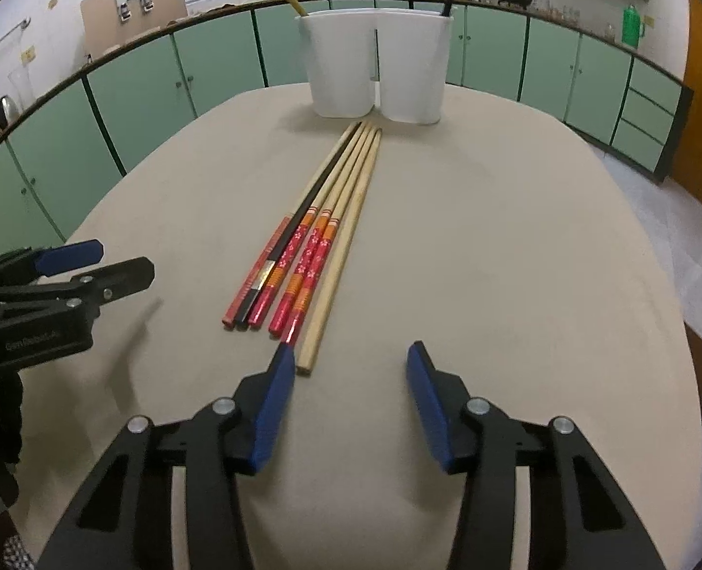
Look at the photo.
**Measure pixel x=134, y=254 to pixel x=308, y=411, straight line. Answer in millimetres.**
179 millimetres

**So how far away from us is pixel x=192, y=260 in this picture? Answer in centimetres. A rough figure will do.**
17 centimetres

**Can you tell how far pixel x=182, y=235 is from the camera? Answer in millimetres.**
191 millimetres

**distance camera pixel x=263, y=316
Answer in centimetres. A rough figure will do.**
14 centimetres

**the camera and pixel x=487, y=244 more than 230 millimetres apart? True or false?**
false

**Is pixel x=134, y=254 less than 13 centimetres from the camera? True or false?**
false

